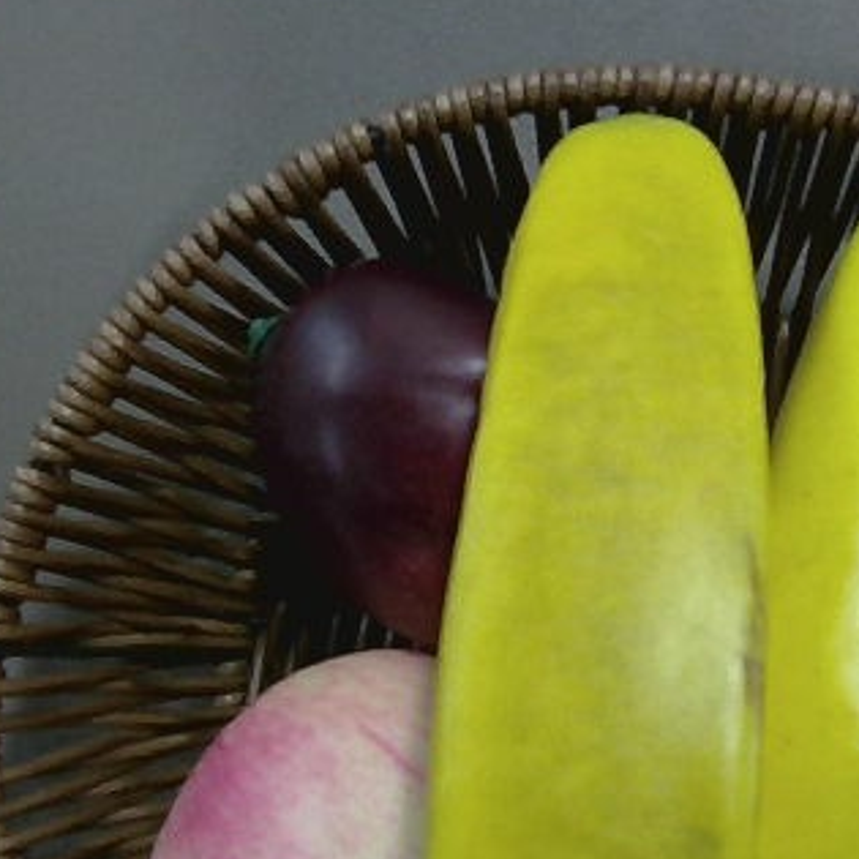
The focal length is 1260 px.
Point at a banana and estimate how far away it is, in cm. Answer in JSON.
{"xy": [598, 653], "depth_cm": 14.3}
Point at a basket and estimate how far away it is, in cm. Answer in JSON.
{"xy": [132, 623], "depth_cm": 23.5}
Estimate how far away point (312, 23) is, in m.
0.26
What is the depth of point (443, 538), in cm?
19.9
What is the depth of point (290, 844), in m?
0.18
